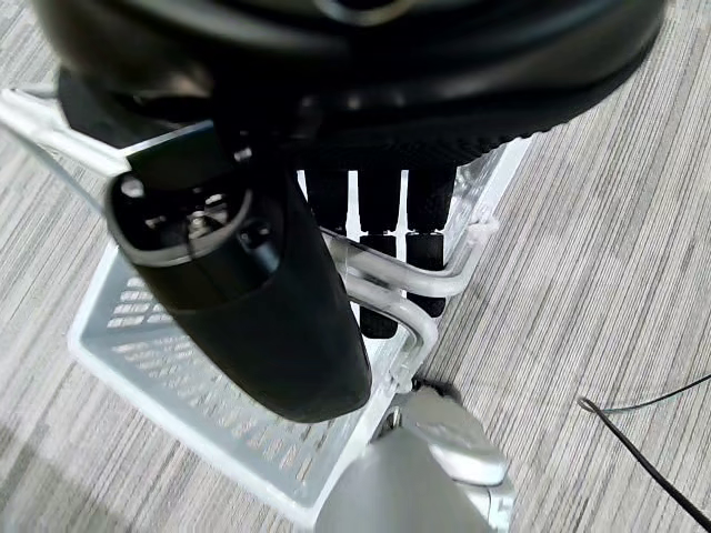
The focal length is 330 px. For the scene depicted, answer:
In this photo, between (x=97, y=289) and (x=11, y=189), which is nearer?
(x=97, y=289)

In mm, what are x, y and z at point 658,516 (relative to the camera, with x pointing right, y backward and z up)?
(461, -495, -366)

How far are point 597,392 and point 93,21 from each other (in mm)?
693

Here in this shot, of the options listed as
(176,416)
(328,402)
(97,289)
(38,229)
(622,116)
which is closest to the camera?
(328,402)

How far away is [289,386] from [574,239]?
0.668m

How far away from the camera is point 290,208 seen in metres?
0.062

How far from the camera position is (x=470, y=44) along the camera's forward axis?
0.050 metres

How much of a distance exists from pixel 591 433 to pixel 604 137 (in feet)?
1.736

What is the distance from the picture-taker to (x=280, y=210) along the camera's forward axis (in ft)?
0.198

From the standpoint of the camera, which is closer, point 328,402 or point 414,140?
point 414,140

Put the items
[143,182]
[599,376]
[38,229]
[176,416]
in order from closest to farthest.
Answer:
1. [143,182]
2. [176,416]
3. [599,376]
4. [38,229]

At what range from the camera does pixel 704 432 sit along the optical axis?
510 mm

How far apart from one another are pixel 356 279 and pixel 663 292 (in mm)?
692

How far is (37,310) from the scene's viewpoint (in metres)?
0.736

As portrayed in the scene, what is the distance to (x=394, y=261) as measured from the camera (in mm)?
105

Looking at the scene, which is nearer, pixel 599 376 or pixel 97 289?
pixel 97 289

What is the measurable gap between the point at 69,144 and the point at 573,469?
70.3cm

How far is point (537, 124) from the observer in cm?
6.3

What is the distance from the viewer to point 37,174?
82.2 centimetres

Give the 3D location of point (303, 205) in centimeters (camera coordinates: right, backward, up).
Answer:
(-1.0, -6.6, 1.4)

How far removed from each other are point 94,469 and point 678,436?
1016 mm

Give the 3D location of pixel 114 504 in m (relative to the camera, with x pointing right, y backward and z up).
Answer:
(-0.444, -0.615, -0.424)

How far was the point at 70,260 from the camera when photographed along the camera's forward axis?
75.3cm
